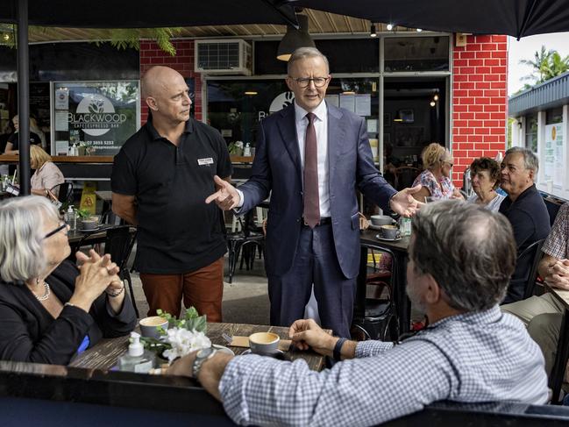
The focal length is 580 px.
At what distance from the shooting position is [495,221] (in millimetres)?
1290

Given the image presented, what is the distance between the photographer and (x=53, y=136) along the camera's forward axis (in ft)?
32.6

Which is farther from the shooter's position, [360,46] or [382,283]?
[360,46]

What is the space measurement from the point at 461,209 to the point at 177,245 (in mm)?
1992

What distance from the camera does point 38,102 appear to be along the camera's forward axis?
9.97 meters

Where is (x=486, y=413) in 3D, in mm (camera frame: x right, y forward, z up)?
(382, 1100, -379)

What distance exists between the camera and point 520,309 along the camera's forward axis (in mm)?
3314

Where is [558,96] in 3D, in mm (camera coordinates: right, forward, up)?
(12250, 25984, 5261)

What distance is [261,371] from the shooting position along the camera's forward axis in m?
1.18

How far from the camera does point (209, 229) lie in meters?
3.13

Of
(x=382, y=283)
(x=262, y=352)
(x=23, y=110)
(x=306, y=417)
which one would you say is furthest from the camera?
(x=382, y=283)

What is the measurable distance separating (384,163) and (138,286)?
16.0ft

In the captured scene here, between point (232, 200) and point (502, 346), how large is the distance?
1725mm

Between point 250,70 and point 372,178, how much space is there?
6.65 metres

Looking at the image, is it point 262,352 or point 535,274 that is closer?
point 262,352

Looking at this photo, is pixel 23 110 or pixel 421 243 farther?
pixel 23 110

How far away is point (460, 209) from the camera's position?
1316 mm

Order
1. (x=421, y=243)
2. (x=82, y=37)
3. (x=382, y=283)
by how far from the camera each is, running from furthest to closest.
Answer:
(x=82, y=37), (x=382, y=283), (x=421, y=243)

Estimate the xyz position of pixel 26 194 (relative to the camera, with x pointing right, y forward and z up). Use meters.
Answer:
(-1.23, 2.76, 0.09)

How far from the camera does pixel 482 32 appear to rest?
3.80 m

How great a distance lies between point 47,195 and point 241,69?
3778 mm

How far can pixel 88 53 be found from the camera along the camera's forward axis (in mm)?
9648

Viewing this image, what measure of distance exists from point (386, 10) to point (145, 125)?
1.61 meters
